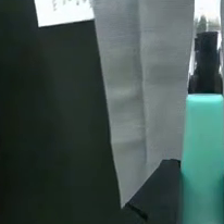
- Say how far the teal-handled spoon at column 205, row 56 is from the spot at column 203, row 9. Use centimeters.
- 1.3 cm
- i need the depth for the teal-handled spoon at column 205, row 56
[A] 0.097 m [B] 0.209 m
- [A] 0.097 m
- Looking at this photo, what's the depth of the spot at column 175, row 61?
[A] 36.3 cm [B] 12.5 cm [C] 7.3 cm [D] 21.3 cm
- [B] 12.5 cm
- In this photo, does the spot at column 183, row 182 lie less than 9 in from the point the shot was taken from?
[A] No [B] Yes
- [B] Yes
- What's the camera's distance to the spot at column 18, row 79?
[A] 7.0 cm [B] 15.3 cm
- [B] 15.3 cm
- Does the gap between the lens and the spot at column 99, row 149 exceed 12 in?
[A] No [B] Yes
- [A] No
